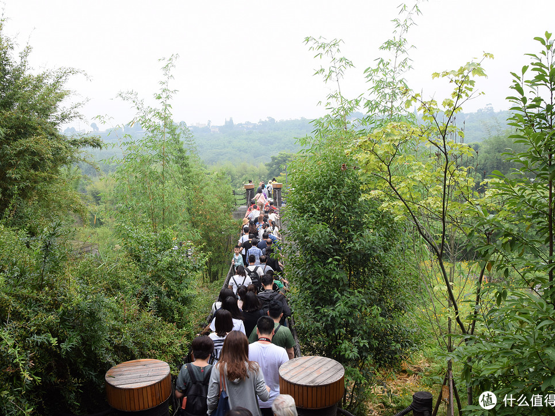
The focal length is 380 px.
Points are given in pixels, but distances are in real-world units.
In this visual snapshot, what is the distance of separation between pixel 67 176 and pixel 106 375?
5142 millimetres

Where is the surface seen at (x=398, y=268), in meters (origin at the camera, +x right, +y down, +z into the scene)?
(1.35, 0.68, 4.27)

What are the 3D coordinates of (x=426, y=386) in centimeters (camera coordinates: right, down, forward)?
(223, 269, 575)

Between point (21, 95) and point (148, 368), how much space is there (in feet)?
15.1

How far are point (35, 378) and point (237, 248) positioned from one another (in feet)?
15.7

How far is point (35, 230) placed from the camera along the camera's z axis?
4.31m

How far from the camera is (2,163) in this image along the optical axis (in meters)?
4.37

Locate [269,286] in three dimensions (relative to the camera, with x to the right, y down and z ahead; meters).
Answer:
(-0.11, 0.97, 4.62)

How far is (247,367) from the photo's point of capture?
249 centimetres

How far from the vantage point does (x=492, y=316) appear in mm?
2188

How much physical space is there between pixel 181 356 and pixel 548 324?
134 inches

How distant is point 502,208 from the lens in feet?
8.39

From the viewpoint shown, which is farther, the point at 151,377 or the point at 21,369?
the point at 151,377

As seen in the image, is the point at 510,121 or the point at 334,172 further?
the point at 334,172

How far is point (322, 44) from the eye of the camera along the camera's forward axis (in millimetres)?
4792

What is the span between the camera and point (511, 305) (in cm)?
188

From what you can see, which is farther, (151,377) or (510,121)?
(151,377)

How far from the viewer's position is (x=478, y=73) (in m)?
2.72

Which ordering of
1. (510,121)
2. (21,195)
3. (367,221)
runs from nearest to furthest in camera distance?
1. (510,121)
2. (367,221)
3. (21,195)

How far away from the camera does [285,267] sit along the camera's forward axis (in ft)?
15.2

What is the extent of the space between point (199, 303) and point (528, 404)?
4.25 metres

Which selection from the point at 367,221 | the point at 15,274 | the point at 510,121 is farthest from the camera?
the point at 367,221

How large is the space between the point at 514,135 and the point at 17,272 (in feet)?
10.1
